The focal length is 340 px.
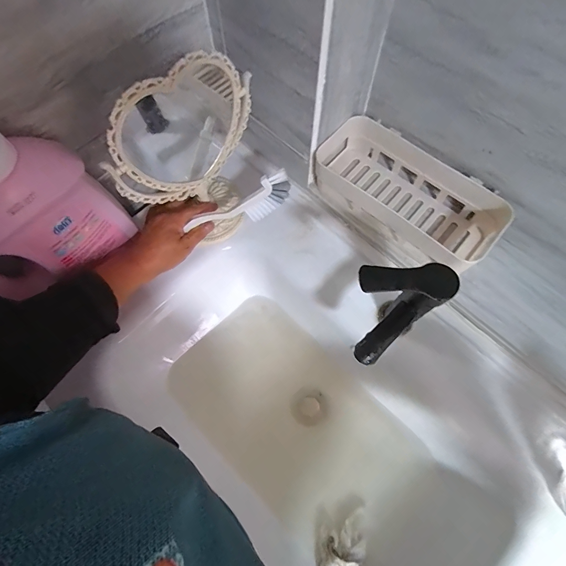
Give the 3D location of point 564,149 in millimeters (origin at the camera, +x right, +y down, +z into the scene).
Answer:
(295, -139, 354)

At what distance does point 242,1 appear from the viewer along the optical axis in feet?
1.27

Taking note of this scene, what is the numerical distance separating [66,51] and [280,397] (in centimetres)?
59.3

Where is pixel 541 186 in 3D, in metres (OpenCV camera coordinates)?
(0.302, -0.113, 0.395)

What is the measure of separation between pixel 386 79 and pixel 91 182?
0.40 meters

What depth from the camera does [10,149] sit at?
1.048ft

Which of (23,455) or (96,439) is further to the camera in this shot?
(96,439)

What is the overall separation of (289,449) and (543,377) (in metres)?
0.42

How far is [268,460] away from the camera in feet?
2.05

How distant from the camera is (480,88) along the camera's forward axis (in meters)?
0.37

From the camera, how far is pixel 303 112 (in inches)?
17.28

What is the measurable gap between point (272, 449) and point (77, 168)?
54.7cm

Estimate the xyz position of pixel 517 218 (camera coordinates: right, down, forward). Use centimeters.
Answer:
(30.3, -8.4, 43.6)

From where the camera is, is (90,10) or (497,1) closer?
(497,1)

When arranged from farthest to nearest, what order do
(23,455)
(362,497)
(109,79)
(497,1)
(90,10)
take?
(362,497) → (109,79) → (90,10) → (497,1) → (23,455)

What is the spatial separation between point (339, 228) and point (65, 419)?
1.399 feet

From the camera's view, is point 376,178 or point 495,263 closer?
point 495,263

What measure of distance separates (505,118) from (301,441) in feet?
1.89

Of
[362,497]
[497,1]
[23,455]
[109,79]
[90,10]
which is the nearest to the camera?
[23,455]

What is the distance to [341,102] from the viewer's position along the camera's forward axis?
17.59 inches

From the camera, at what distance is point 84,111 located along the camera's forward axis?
16.85 inches

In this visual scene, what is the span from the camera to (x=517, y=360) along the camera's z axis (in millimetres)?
440

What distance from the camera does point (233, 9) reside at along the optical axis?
15.95 inches
